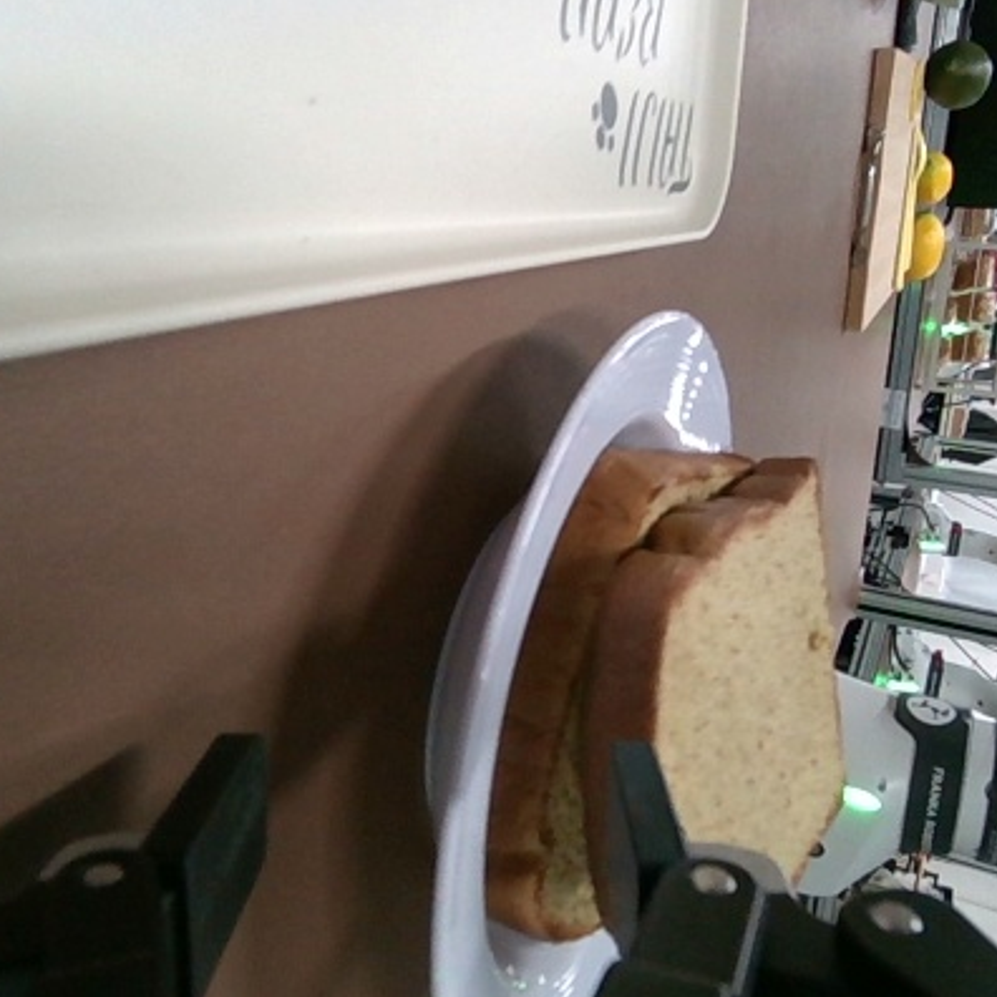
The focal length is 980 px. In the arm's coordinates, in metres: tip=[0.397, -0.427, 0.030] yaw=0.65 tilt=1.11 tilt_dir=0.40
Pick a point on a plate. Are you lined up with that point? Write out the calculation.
Plate: at (517, 587)
Going straight down, the gripper lands at: (266, 761)
Error right in the image ≈ 0.042 m
Error up in the image ≈ 0.024 m
Image right, in the arm's axes = (cos(yaw), sin(yaw)) = (cos(0.65), sin(0.65)) = (0.796, 0.605)
Image up, in the arm's axes = (-sin(yaw), cos(yaw)) = (-0.605, 0.796)
Move = error right * image right + error up * image up = 0.042 * (0.796, 0.605) + 0.024 * (-0.605, 0.796) = (0.019, 0.045) m
New position = tip + move = (0.397, -0.427) + (0.019, 0.045) = (0.416, -0.382) m
Distance to move = sqrt(0.019^2 + 0.045^2) = 0.049 m
Lined up (within 0.02 m)? 0.049 >= 0.02, so no
